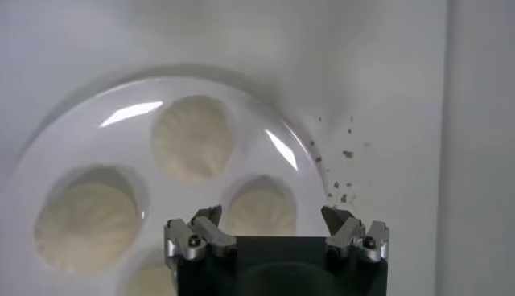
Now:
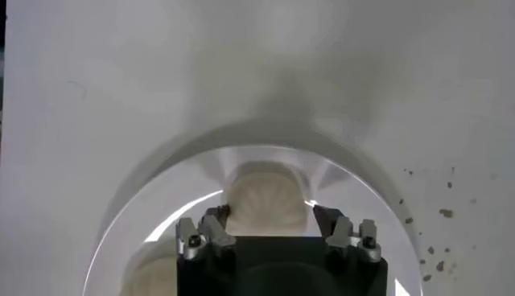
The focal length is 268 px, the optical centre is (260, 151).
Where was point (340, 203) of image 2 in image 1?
[261, 138]
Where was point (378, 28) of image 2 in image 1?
out of view
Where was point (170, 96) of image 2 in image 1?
[106, 35]
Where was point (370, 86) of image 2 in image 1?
[287, 45]
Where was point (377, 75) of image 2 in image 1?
[293, 37]
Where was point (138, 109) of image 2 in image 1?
[70, 43]
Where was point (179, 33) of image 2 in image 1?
out of view
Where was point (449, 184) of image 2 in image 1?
[349, 130]
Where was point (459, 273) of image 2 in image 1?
[358, 205]
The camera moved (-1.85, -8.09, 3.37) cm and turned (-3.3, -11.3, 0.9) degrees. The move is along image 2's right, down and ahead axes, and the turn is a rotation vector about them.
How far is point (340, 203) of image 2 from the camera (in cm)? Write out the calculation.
Match in image 1: (261, 138)
Lens distortion: small
Without the rotation = (261, 138) rotated by (3.3, 11.3, -0.9) degrees = (314, 122)
Parallax in y = 122 − 203 = -81 px
Pixels from centre = 122 − 151 = -29 px
Depth = (focal length × move down − pixels from centre × move ahead) / parallax = (268 × (-8.09) − (-29) × 3.37) / (-81) = (-2168.12 − (-97.73)) / (-81) = -2070.39 / (-81) = 25.6 cm
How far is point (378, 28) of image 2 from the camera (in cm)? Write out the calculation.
Match in image 1: out of view, so can't triangulate
Depth by eye ≈ 26.5 cm
